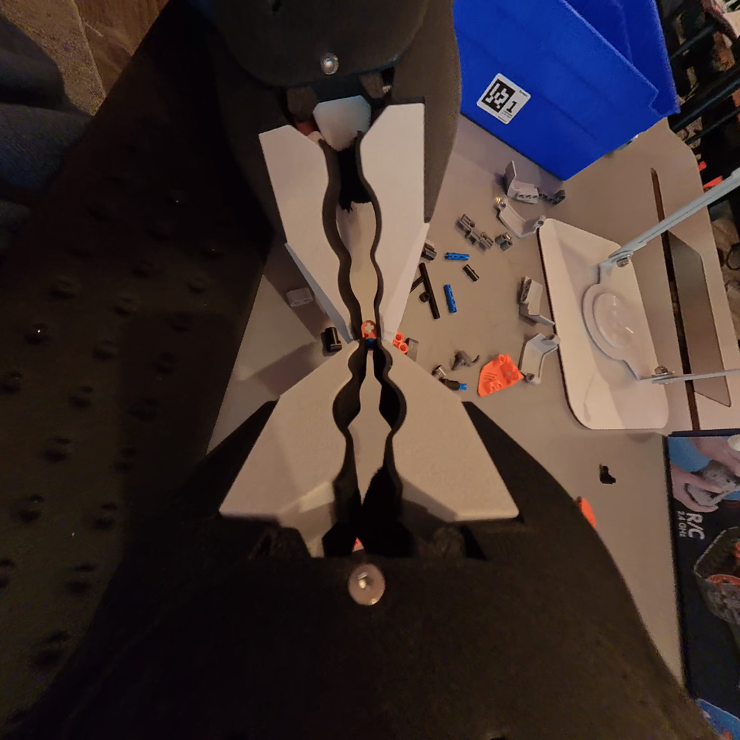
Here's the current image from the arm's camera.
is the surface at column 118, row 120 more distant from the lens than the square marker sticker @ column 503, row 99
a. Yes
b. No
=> b
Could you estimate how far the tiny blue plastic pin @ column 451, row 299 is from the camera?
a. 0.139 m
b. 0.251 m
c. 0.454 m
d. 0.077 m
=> b
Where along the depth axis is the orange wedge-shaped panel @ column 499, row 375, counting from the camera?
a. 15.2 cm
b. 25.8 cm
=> b
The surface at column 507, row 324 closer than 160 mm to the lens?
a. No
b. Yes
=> a
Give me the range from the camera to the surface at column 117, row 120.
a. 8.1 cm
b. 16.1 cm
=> b
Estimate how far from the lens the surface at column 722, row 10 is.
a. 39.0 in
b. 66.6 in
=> b
